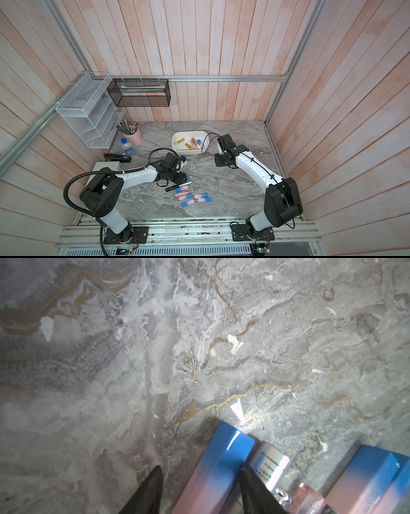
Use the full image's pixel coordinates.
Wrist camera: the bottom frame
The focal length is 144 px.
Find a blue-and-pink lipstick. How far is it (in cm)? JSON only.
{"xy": [222, 458], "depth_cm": 9.0}
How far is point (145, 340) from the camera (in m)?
0.093
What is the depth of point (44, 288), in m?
0.080
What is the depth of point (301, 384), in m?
0.123
